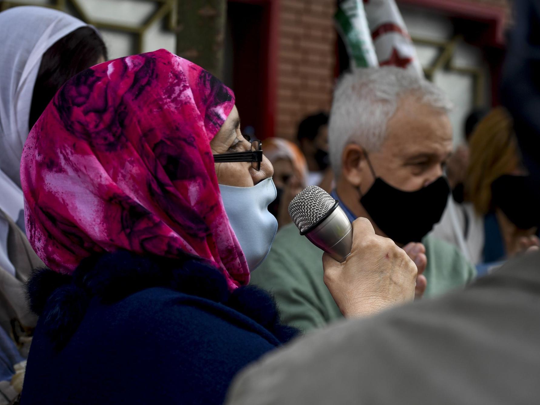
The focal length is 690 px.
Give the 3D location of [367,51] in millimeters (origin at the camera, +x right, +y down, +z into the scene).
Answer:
(549, -852, 3924)

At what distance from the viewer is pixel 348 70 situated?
7.61 metres

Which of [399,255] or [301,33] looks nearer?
[399,255]

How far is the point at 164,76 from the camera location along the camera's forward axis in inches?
67.2

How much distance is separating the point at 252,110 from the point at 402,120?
14.6 feet

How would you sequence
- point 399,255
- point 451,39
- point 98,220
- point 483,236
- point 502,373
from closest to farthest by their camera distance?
point 502,373 → point 98,220 → point 399,255 → point 483,236 → point 451,39

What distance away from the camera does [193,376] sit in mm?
1373

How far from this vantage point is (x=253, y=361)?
1.43m

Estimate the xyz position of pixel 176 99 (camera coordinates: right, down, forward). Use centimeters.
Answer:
(-23, -25, 167)

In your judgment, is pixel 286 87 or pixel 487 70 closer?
pixel 286 87

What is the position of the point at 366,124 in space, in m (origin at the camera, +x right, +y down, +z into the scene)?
(0.44, -0.35, 3.14)

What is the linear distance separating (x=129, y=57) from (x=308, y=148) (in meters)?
4.90

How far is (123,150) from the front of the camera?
1.61 m

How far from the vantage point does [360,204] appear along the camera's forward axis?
307 cm

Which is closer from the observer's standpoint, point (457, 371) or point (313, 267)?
point (457, 371)

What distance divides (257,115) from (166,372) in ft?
20.0

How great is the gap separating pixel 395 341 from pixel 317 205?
1.20 meters

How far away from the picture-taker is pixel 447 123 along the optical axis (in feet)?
10.4

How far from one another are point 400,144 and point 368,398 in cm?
254

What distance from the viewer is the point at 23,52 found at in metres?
2.52

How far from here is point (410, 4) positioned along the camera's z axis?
26.9ft

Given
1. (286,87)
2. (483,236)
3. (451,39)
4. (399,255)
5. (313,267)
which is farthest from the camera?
(451,39)

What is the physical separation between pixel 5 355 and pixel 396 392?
6.31ft
